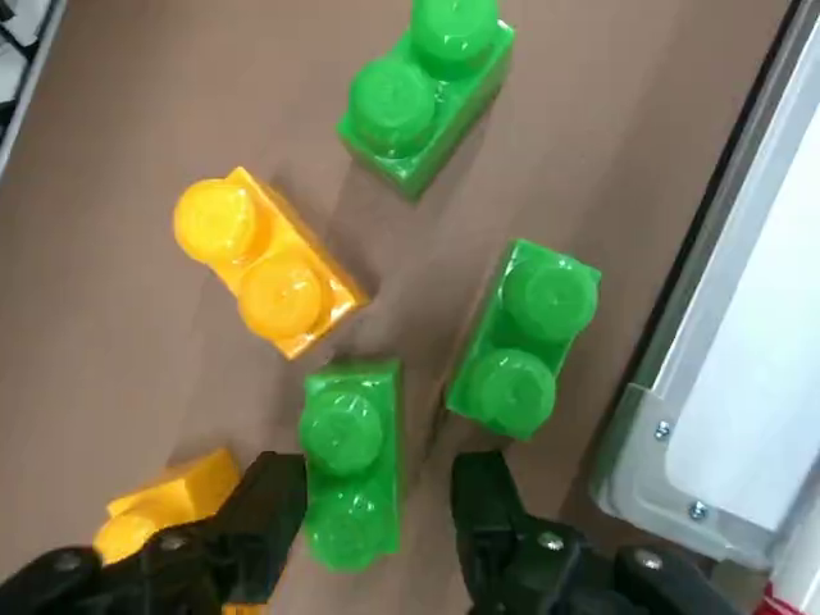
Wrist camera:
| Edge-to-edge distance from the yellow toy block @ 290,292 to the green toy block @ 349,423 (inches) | 0.4 |
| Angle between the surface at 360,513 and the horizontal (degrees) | 34 |
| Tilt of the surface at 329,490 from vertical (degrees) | 51 |
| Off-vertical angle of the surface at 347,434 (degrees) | 75 |
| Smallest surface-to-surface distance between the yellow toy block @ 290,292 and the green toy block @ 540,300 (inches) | 1.5 |
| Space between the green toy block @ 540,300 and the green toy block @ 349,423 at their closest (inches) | 0.6 |
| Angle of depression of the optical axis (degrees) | 86 |
